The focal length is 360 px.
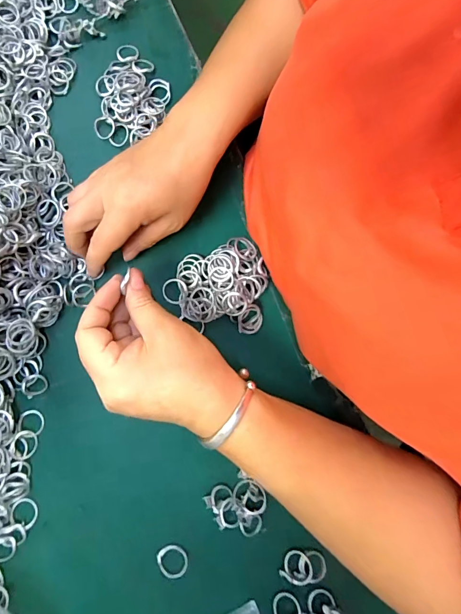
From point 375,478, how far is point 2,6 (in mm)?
473

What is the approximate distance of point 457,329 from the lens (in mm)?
188

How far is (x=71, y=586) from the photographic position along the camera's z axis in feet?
1.005

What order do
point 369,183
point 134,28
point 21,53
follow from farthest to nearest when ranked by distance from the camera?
1. point 134,28
2. point 21,53
3. point 369,183

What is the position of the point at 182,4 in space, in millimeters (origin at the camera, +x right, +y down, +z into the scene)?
(-144, -957, 960)

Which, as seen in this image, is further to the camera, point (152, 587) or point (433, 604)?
point (152, 587)

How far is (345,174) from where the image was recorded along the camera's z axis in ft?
0.696

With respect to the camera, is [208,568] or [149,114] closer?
[149,114]

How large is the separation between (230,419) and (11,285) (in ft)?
0.628

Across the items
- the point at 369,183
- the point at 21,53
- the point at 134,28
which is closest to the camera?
the point at 369,183

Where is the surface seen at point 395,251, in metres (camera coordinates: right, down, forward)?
(0.082, -0.034, 0.206)

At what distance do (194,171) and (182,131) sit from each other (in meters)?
0.035

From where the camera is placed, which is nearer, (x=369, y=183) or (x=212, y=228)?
(x=369, y=183)

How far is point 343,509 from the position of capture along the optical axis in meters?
0.255

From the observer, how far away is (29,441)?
0.297 metres

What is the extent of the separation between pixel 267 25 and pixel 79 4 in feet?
0.658

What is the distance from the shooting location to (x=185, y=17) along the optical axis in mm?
973

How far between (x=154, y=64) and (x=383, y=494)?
1.227ft

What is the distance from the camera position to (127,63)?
29.8cm

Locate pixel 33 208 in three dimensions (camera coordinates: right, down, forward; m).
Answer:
(-0.173, -0.089, 0.281)

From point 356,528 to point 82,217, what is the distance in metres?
0.257

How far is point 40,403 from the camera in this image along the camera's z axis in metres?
0.297

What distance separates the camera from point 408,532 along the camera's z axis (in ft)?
0.848
